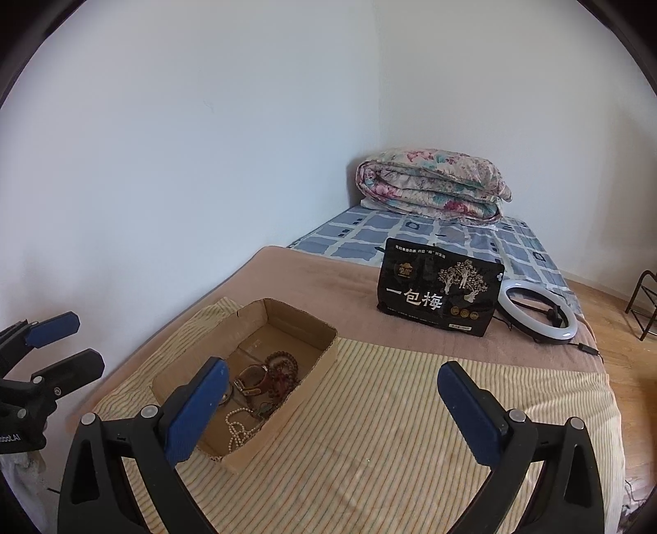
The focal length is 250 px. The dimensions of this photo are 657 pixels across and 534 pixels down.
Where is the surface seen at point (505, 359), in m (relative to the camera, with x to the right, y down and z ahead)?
(0.326, 0.138, 0.376)

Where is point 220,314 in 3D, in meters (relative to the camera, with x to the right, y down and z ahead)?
(-0.235, 0.061, 0.500)

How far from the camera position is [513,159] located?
3.614 ft

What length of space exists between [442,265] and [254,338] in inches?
14.52

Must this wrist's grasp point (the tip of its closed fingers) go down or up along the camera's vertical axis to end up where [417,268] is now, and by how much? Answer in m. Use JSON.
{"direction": "up", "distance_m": 0.069}

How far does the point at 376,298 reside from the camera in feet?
1.813

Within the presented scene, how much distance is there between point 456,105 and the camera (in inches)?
43.24

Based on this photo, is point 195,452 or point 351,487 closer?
point 351,487

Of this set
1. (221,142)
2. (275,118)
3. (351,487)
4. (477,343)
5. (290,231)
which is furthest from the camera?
(290,231)

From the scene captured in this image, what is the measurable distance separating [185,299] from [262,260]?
0.245 meters

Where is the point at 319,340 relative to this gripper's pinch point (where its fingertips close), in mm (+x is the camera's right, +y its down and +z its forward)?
(-20, 53, 281)

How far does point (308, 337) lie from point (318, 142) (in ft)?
2.541

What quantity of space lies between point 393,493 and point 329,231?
0.883 meters

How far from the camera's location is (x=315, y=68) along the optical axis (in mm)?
691

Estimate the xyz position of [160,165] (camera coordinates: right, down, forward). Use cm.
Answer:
(-34.0, -24.0, 37.8)

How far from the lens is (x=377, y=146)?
1.437m

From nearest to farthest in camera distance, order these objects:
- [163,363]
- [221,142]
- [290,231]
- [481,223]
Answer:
[163,363], [221,142], [290,231], [481,223]

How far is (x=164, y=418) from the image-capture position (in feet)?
0.204

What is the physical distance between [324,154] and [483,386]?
0.947m

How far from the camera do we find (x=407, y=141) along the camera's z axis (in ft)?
4.474

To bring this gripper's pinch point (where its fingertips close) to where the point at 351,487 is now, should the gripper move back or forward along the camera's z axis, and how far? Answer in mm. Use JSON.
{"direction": "forward", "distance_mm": 99}

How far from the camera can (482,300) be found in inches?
16.04

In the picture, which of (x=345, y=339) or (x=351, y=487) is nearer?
(x=351, y=487)

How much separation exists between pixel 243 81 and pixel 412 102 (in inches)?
47.73

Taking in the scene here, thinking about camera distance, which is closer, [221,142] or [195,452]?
[195,452]

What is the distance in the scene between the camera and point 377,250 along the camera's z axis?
2.568 ft

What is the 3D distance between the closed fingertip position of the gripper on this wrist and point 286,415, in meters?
0.224
